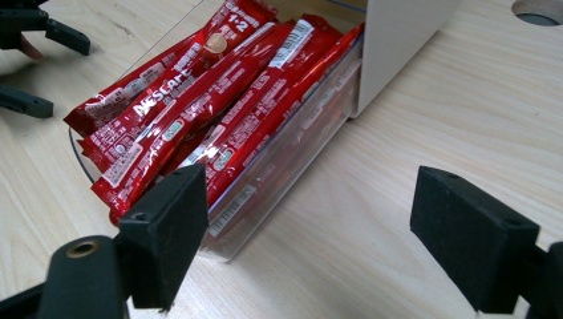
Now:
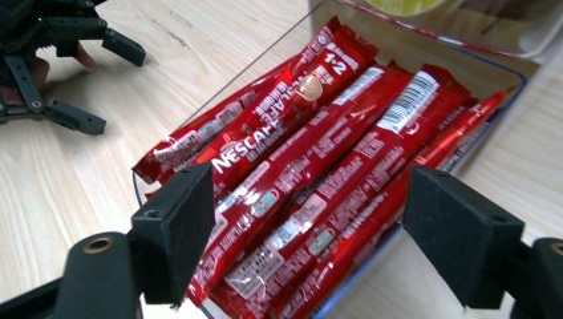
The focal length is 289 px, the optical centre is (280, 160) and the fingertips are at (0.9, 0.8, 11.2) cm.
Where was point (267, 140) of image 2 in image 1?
[179, 86]
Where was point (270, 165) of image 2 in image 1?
[176, 101]
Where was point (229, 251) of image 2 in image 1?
[144, 171]
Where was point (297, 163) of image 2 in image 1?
[200, 98]
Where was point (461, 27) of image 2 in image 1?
out of view
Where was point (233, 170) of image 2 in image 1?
[151, 112]
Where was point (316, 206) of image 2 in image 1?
[218, 132]
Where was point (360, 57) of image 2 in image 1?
[261, 17]
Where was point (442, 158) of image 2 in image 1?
[313, 82]
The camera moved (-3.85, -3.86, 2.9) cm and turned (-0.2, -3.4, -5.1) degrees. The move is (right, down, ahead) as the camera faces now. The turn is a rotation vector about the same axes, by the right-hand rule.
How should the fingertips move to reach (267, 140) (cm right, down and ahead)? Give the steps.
Match in image 1: (179, 86)
Lens distortion: small
Corrected for the turn = (179, 86) rotated by (0.2, 3.4, 5.1) degrees = (205, 78)
Parallax in x = 205 - 267 = -62 px
Pixels from centre = 205 - 280 = -75 px
Depth = (focal length * move right - pixels from centre * move ahead) / parallax = (289 * (-3.85) - (-75) * 2.9) / (-62) = (-1112.65 - (-217.5)) / (-62) = -895.15 / (-62) = 14.4 cm
Right of the camera = (x - centre x) * depth / focal length = (267 - 280) * 14.4 / 289 = -0.6 cm
Down from the camera = (y - centre y) * depth / focal length = (140 - 160) * 14.4 / 289 = -1.0 cm
From the fingertips = (right, down, depth) - fingertips = (-0.6, -1.0, 14.4) - (0.9, 0.8, 11.2) = (-1.5, -1.8, 3.2) cm
Would the fingertips close on that exact spot? no
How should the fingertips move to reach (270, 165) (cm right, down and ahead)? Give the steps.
Match in image 1: (176, 101)
Lens distortion: small
Corrected for the turn = (176, 101) rotated by (0.2, 3.4, 5.1) degrees = (200, 93)
Parallax in y = 93 - 165 = -72 px
Pixels from centre = 93 - 160 = -67 px
Depth = (focal length * move down - pixels from centre * move ahead) / parallax = (289 * (-3.86) - (-67) * 2.9) / (-72) = (-1115.54 - (-194.3)) / (-72) = -921.24 / (-72) = 12.8 cm
Right of the camera = (x - centre x) * depth / focal length = (270 - 280) * 12.8 / 289 = -0.4 cm
Down from the camera = (y - centre y) * depth / focal length = (165 - 160) * 12.8 / 289 = 0.2 cm
From the fingertips = (right, down, depth) - fingertips = (-0.4, 0.2, 12.8) - (0.9, 0.8, 11.2) = (-1.3, -0.6, 1.6) cm
Would the fingertips close on that exact spot? no
